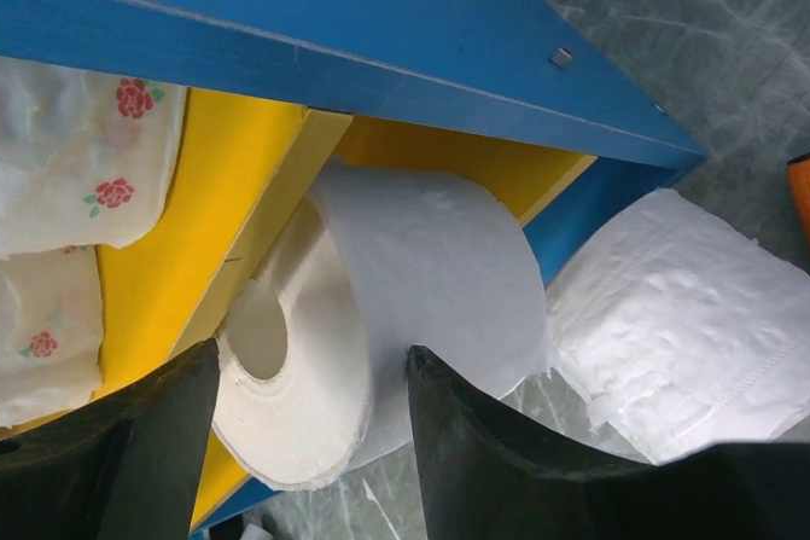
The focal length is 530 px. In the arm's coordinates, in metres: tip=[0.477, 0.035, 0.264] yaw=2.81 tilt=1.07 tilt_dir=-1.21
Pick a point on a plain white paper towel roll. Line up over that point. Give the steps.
Plain white paper towel roll: at (401, 266)
Where the gripper would land: (318, 351)
Gap right in the picture ≈ 0.016 m
Gap up in the picture ≈ 0.025 m
Picture right, in the arm's axes = (cos(yaw), sin(yaw)) = (cos(2.81), sin(2.81)) = (-0.946, 0.326)
Picture up, in the arm's axes = (-sin(yaw), cos(yaw)) = (-0.326, -0.946)
Move = gap right · picture right + gap up · picture up = 0.016 · (-0.946, 0.326) + 0.025 · (-0.326, -0.946) = (-0.023, -0.018) m
Goal = tip + move = (0.477, 0.035) + (-0.023, -0.018) = (0.454, 0.017) m
Distance to move = √((-0.023)² + (-0.018)²) = 0.029 m
Lined up to begin with (within 0.02 m)? 0.029 ≥ 0.02, so no
